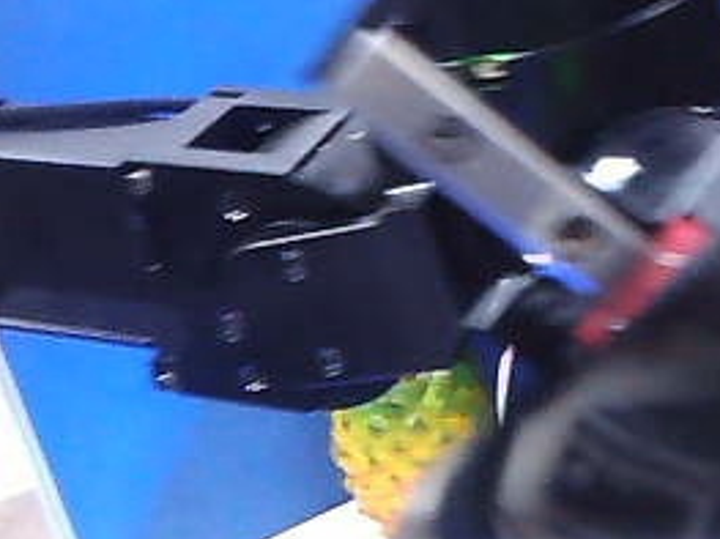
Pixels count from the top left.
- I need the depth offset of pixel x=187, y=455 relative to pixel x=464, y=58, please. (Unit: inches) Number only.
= 22.1
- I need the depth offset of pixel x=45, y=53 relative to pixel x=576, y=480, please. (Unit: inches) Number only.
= 20.5
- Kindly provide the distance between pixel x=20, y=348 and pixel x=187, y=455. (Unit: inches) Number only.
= 5.0
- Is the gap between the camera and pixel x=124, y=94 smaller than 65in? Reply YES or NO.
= YES
